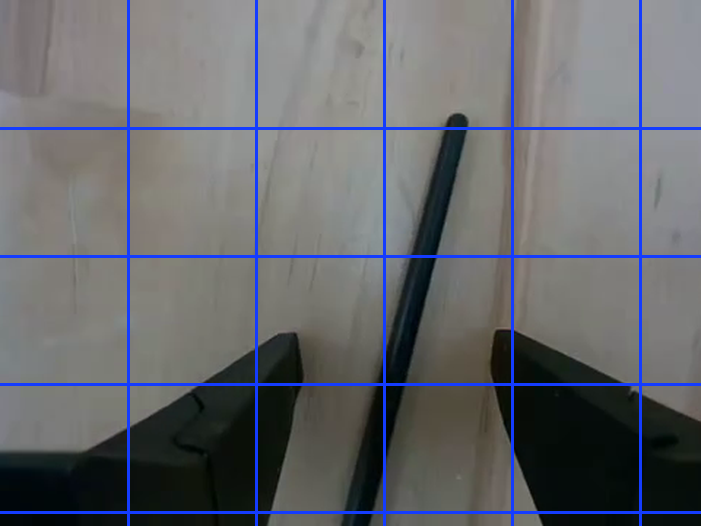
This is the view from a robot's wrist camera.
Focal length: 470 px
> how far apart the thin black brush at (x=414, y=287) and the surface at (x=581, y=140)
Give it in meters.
0.053m
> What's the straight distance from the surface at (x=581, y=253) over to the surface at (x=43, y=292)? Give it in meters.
0.117m
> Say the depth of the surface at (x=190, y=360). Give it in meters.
0.098m
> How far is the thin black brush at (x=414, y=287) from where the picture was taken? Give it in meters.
0.103m
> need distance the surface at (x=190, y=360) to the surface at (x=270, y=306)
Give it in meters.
0.020m
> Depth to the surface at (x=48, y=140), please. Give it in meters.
0.093m
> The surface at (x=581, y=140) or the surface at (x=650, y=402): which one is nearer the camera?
the surface at (x=650, y=402)
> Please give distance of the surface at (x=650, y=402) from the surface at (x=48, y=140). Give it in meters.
0.116m
